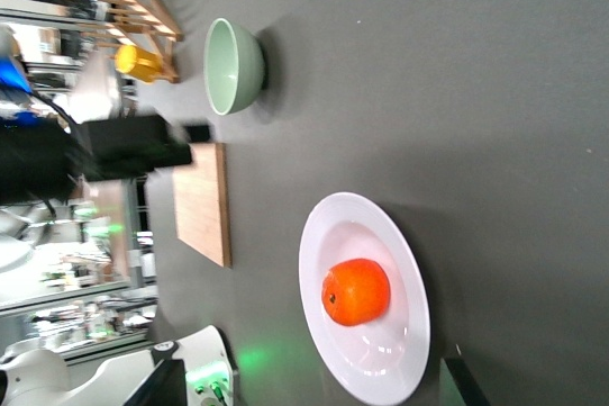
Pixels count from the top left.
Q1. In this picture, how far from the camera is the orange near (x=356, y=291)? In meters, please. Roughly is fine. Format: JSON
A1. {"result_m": 0.42}

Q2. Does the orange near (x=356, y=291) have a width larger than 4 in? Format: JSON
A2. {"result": false}

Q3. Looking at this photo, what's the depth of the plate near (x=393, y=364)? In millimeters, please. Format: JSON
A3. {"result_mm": 424}

